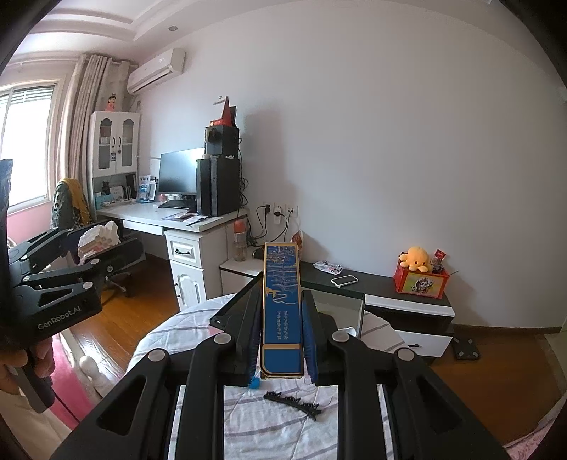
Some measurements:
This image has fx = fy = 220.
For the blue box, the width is 18 mm.
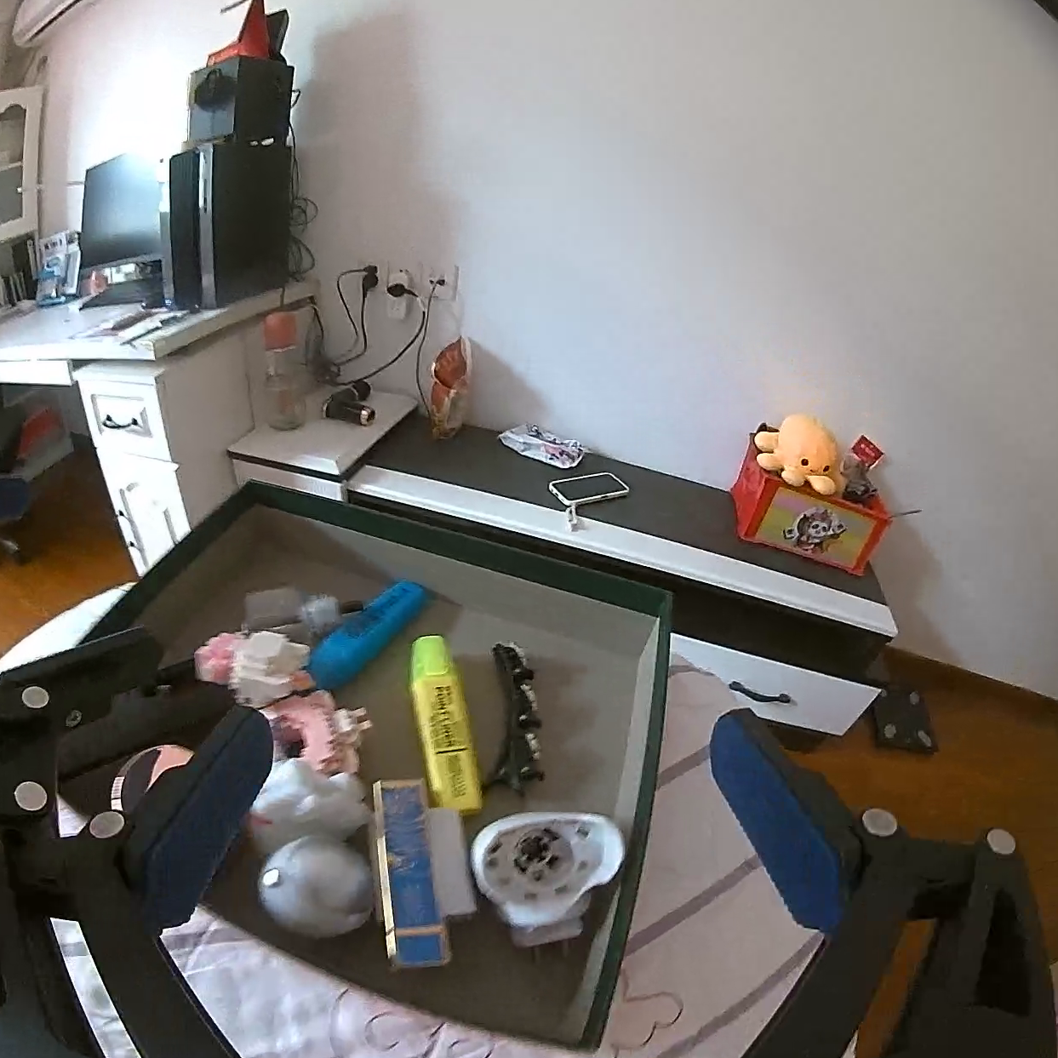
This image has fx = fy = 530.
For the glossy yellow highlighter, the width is 26 mm.
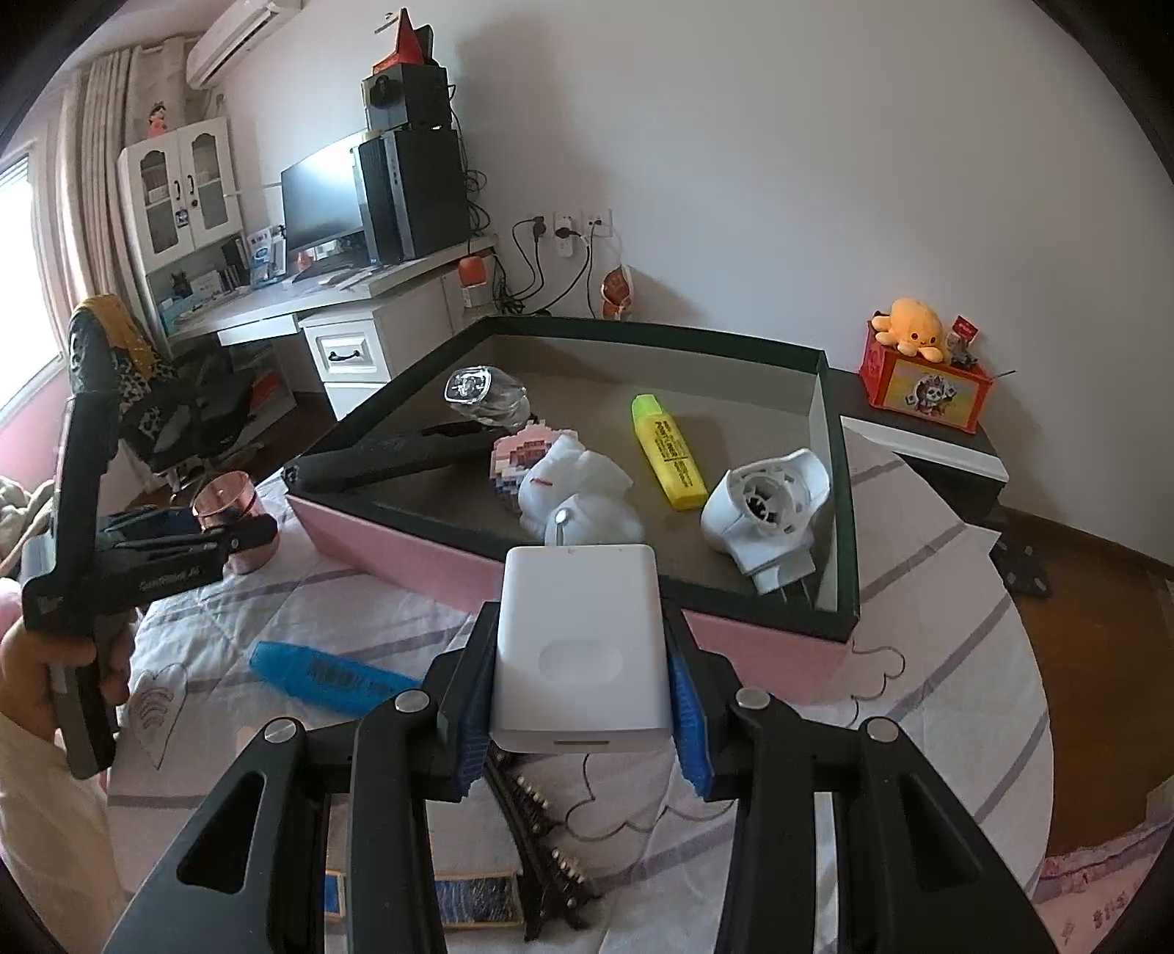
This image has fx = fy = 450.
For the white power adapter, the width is 36 mm.
